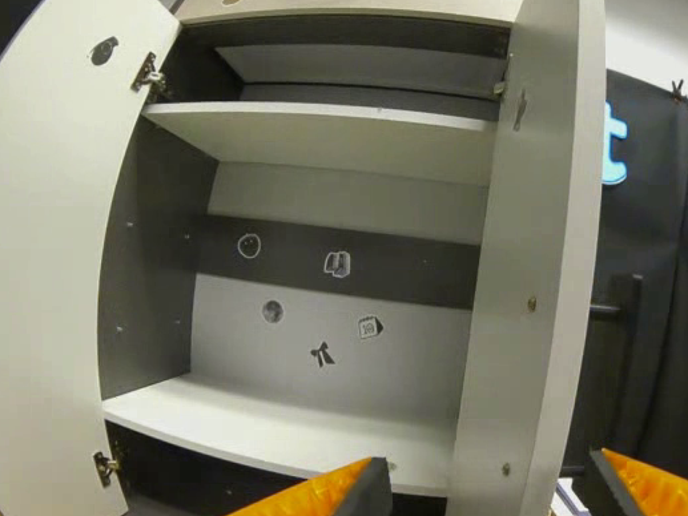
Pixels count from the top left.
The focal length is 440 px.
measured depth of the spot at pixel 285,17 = 48 centimetres
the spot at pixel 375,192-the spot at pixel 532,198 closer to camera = The spot at pixel 532,198
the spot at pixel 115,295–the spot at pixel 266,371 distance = 32 centimetres
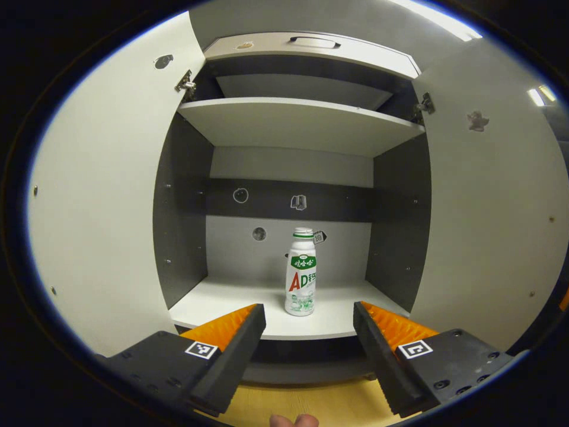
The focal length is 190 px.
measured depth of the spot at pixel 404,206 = 39 centimetres
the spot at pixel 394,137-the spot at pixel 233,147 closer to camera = The spot at pixel 394,137
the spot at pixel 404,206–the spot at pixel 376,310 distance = 37 centimetres
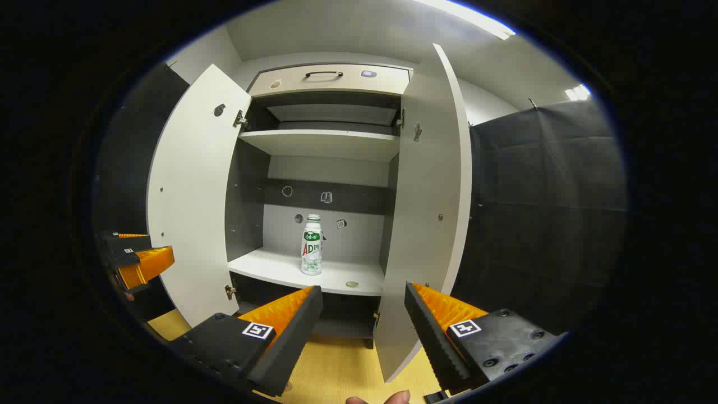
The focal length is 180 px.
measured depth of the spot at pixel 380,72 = 40 centimetres
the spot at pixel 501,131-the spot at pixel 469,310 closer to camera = The spot at pixel 469,310
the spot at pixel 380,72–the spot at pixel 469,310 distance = 62 centimetres
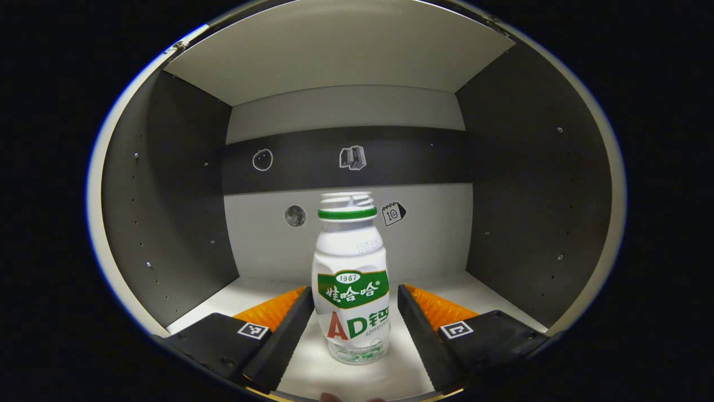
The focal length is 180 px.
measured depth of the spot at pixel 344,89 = 31 centimetres
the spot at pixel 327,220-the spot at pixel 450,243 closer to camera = The spot at pixel 327,220
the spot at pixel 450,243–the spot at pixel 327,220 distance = 32 centimetres
